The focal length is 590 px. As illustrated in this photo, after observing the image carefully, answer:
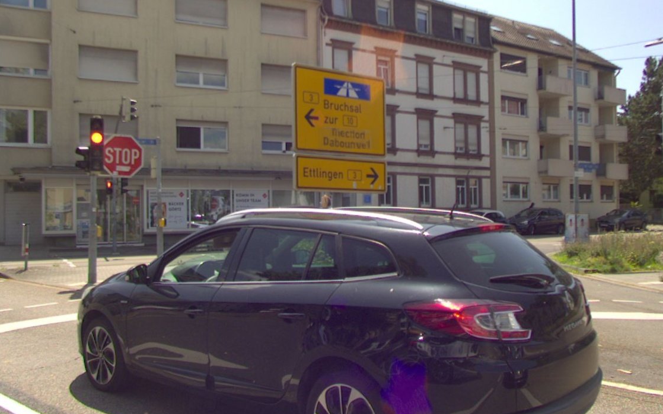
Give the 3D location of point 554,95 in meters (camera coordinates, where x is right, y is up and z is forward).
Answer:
(15.29, 7.43, 40.69)

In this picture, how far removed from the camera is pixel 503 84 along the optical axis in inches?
1530

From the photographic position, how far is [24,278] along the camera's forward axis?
522 inches

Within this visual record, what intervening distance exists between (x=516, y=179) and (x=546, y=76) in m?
8.74

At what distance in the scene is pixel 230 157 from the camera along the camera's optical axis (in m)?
28.6

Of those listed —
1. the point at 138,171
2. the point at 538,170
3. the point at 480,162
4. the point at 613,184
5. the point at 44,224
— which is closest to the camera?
the point at 138,171

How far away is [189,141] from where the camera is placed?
32.5 m

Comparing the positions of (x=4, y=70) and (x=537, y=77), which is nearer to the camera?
(x=4, y=70)

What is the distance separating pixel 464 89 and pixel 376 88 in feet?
96.6

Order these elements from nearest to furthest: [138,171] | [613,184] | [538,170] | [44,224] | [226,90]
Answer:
[138,171], [44,224], [226,90], [538,170], [613,184]

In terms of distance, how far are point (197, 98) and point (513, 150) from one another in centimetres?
2204

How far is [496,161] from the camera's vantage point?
38.1 metres

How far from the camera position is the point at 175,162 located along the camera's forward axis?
27.5 meters

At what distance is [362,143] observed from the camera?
28.8ft

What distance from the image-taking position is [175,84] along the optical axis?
27.8 meters

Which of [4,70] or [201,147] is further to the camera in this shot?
[201,147]

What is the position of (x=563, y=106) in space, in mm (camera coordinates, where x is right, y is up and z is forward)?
(16476, 6923, 42219)

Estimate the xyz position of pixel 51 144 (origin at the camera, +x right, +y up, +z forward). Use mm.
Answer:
(-12074, 2633, 25354)

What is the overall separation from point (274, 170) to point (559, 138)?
22735 millimetres

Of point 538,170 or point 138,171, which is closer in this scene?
point 138,171

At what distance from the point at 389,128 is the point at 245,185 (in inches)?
789

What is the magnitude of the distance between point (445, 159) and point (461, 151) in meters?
1.77

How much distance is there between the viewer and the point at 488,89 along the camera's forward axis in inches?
1496
